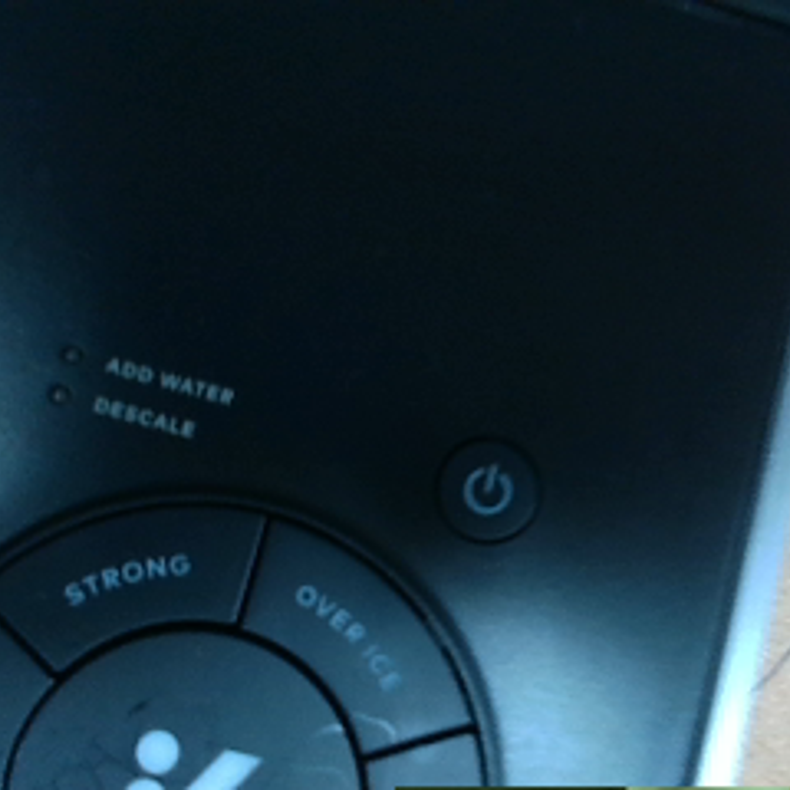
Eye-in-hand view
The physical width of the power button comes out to 0.011 meters.
